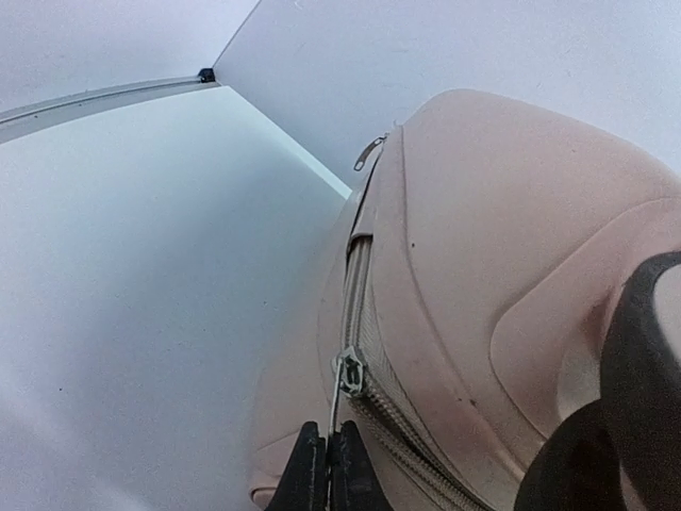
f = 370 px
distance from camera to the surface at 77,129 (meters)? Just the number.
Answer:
0.233
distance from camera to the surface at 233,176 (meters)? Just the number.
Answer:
0.351
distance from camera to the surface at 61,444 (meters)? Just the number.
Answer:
0.110
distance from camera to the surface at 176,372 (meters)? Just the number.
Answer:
0.178
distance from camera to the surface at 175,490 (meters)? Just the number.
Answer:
0.132
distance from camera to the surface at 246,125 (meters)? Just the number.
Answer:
0.452
